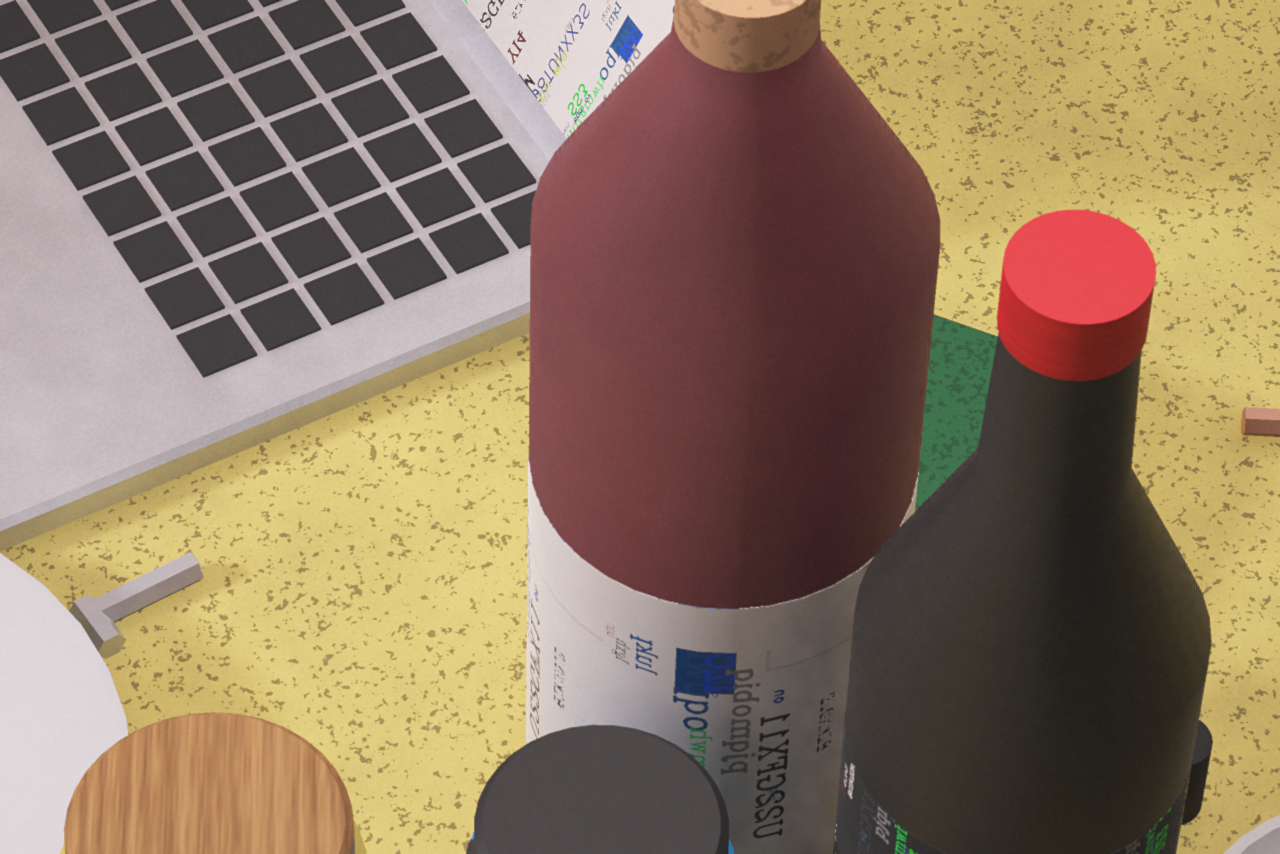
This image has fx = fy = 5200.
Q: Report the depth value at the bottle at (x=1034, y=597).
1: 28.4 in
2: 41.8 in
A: 2
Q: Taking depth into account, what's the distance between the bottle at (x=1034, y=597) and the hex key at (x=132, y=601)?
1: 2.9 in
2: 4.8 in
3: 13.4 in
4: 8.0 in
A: 3
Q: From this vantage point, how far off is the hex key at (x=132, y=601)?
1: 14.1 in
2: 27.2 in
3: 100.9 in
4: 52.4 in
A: 4
